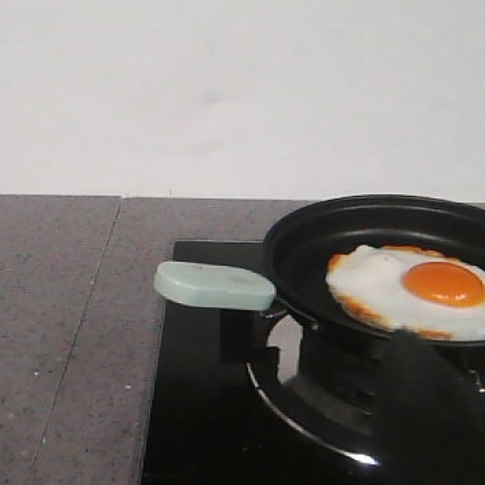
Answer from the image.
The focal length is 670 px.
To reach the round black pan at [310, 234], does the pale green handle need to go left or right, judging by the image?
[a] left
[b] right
[b] right
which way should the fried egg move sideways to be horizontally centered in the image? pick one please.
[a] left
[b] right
[a] left
